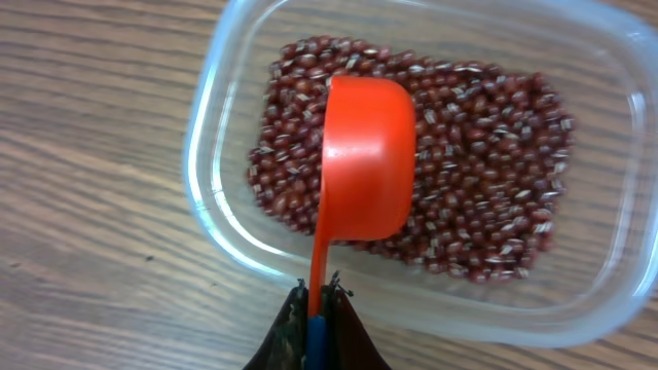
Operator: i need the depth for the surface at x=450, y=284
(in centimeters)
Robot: 17.5 centimeters
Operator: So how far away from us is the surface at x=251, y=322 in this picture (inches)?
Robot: 7.0 inches
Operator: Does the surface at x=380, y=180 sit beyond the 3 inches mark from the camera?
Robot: Yes
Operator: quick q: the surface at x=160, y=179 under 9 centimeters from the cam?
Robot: No
